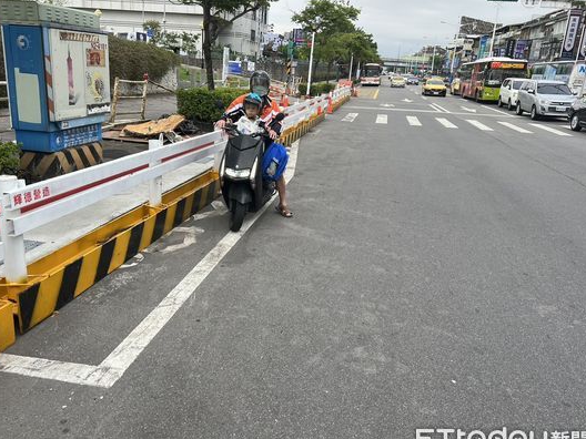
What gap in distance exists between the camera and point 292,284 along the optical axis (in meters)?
4.36

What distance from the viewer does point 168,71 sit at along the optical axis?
83.5ft

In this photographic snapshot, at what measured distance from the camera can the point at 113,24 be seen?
58609 mm

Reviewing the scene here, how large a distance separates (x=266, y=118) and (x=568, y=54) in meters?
46.8

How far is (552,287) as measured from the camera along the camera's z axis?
15.1 ft

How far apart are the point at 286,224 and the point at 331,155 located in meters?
5.37

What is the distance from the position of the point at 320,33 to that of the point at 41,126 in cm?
3847

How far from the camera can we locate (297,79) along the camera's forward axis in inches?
1507

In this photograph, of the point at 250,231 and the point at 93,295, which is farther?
the point at 250,231

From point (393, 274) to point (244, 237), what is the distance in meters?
1.66

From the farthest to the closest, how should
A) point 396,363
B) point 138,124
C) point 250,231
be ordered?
point 138,124, point 250,231, point 396,363

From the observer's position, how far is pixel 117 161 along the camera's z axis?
456cm

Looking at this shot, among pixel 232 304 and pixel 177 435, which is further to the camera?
pixel 232 304

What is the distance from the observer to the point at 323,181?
335 inches

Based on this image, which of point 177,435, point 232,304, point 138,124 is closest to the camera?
point 177,435

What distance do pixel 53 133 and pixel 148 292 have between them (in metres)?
3.68

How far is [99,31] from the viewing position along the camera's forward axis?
7.22 m

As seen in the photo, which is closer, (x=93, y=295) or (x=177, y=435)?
(x=177, y=435)

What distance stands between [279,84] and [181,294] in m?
34.9

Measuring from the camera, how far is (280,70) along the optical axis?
55.9 m

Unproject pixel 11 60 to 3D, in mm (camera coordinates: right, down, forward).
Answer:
(-3568, -2020, 6309)

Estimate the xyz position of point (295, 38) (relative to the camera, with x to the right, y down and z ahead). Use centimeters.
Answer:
(25, -1649, 4557)

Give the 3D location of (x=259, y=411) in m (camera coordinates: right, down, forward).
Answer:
(-0.18, 1.04, 2.74)
